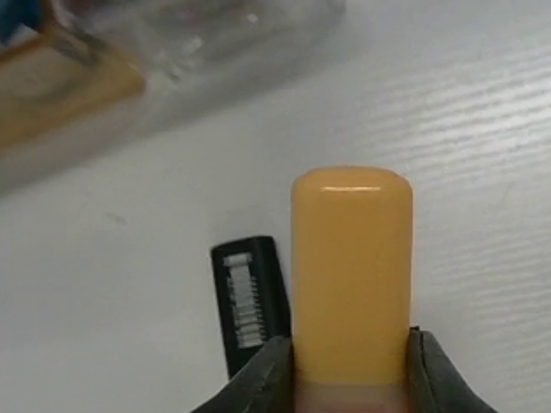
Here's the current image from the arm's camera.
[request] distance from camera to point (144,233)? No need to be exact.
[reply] Close to 27 cm.
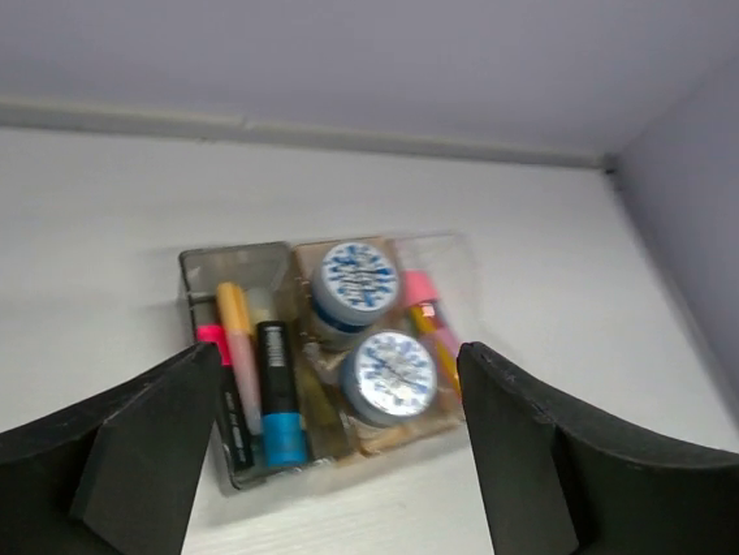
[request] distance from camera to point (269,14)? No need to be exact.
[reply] Close to 43 cm.
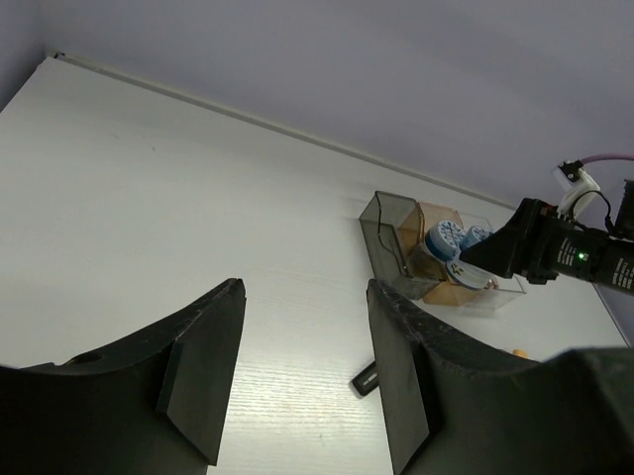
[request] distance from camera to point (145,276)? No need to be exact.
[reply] Close to 44 cm.
